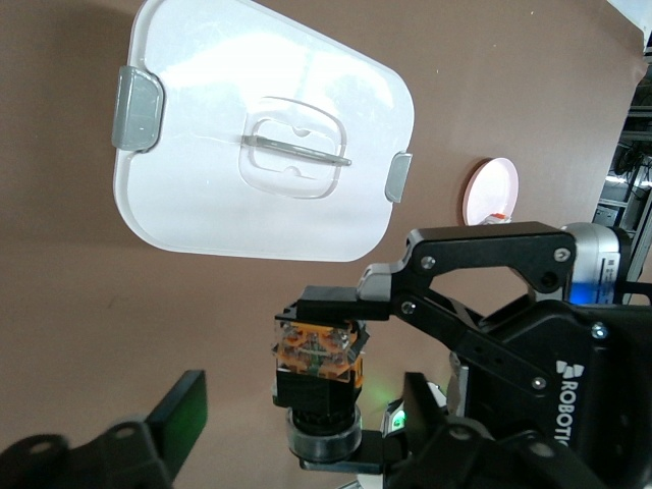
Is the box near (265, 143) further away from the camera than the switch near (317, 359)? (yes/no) Yes.
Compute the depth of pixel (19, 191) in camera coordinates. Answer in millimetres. 415 mm.
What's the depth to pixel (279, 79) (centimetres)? 38.1 cm.
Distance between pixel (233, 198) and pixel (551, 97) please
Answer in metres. 0.878 m.
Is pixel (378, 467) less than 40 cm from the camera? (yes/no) Yes.
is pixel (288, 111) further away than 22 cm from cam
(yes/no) Yes.
